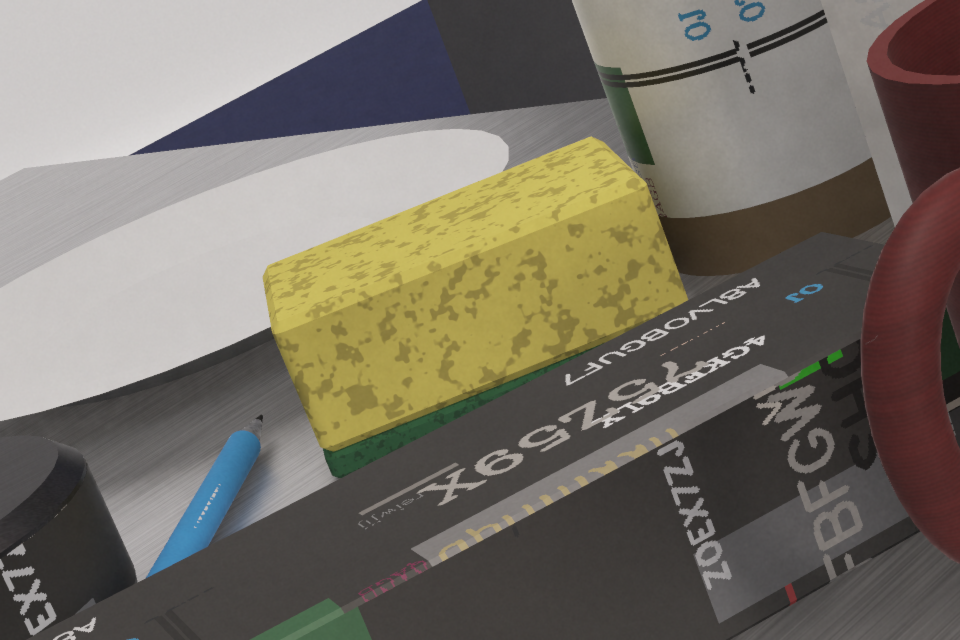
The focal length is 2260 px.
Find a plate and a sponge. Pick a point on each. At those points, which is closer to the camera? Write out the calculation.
Plate: pixel (207, 269), depth ≈ 69.6 cm
Sponge: pixel (467, 298), depth ≈ 48.0 cm
Compare the depths: 48.0 < 69.6
Answer: sponge
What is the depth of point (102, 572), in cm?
44.4
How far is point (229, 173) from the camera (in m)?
0.845
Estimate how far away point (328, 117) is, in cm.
482.8
